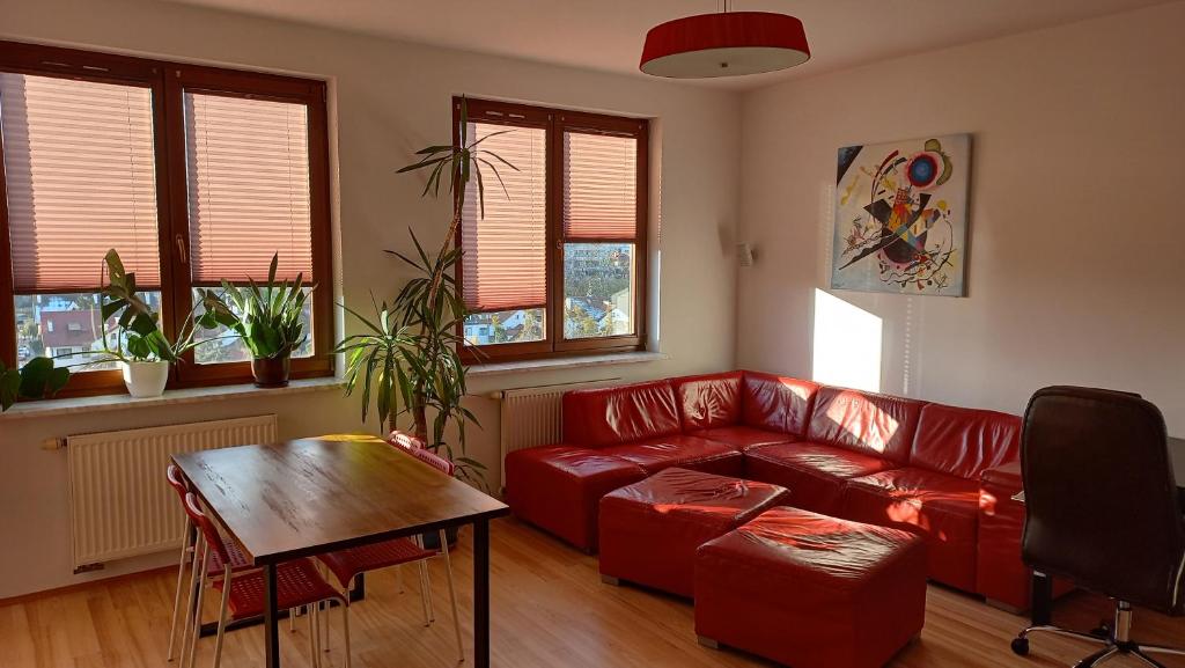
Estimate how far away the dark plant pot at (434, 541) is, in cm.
461.7
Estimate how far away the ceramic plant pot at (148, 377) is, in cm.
419.5
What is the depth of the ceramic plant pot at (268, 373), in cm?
454.7
